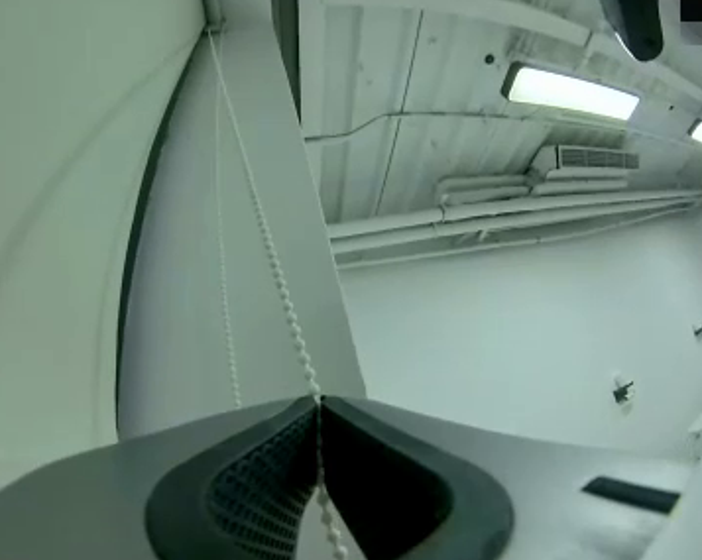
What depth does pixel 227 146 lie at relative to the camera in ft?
1.36

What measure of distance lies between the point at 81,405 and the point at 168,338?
10.7 cm

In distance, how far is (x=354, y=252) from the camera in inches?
92.50

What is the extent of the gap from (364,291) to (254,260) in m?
2.12

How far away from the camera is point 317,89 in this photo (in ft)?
3.85

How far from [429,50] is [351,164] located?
877mm

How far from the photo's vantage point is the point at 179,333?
0.27 meters

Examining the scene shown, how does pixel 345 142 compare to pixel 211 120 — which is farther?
pixel 345 142

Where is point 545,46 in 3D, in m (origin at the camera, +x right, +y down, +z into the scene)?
(1.254, -1.413, 1.374)

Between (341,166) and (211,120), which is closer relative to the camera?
(211,120)

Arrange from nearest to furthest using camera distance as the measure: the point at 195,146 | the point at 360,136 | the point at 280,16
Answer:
1. the point at 195,146
2. the point at 280,16
3. the point at 360,136

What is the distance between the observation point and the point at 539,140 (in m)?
2.14

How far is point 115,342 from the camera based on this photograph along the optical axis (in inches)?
9.44

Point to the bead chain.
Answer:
(282, 289)

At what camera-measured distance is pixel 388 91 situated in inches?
60.17

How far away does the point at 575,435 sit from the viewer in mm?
2093

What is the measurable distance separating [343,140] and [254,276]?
1676 mm

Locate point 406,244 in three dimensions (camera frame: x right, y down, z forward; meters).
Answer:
(0.467, -0.295, 2.486)
